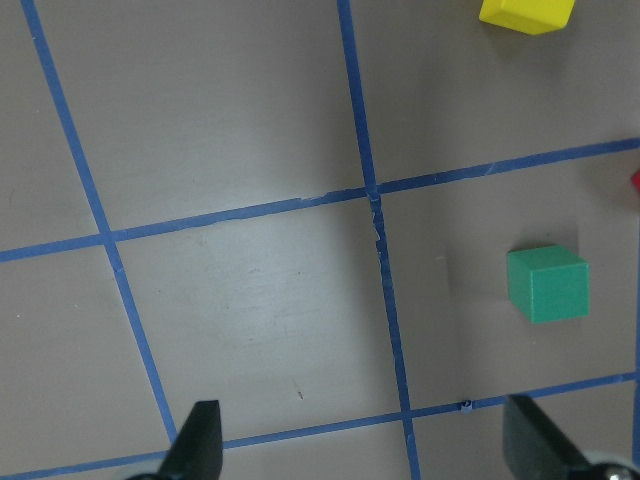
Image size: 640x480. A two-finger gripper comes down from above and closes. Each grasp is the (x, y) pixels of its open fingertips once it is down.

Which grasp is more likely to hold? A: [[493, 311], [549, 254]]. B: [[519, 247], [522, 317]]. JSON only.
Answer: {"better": "B", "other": "finger_hits_object"}

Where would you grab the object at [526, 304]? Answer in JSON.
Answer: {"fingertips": [[495, 298], [589, 256]]}

